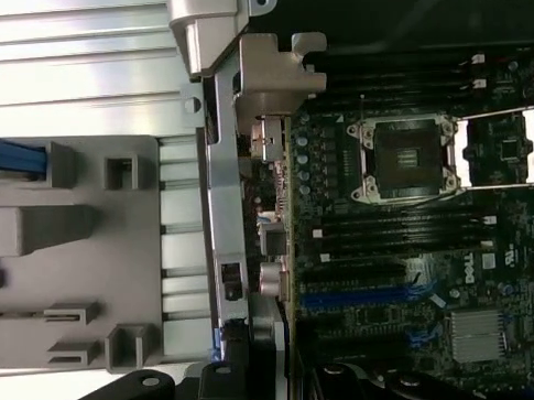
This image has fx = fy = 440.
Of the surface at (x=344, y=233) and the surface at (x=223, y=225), the surface at (x=344, y=233) is lower.
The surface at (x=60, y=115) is 0.0 inches above the work surface.
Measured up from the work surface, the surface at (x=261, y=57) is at 10.1 inches.
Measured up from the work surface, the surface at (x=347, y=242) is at 0.6 inches.
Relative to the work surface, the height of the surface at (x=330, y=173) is 0.7 inches.
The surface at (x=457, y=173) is 0.7 inches above the work surface.
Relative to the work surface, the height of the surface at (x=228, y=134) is 5.8 inches.
